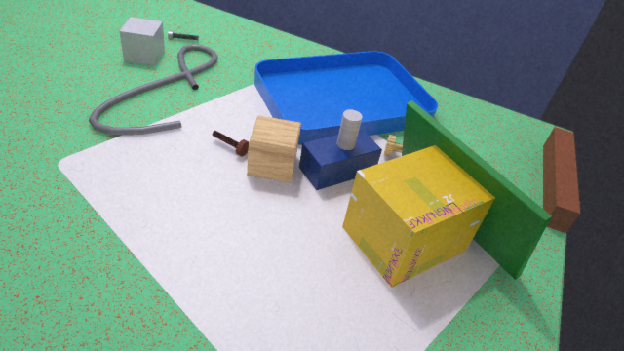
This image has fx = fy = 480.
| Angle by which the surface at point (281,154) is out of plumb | 0° |
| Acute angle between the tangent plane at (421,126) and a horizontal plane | 76° |
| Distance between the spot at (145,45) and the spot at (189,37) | 7.0 cm |
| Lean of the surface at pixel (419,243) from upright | 0° |
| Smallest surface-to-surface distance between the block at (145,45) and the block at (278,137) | 16.5 cm |
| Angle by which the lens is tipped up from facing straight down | 48° |
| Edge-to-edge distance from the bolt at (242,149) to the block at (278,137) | 0.4 cm |
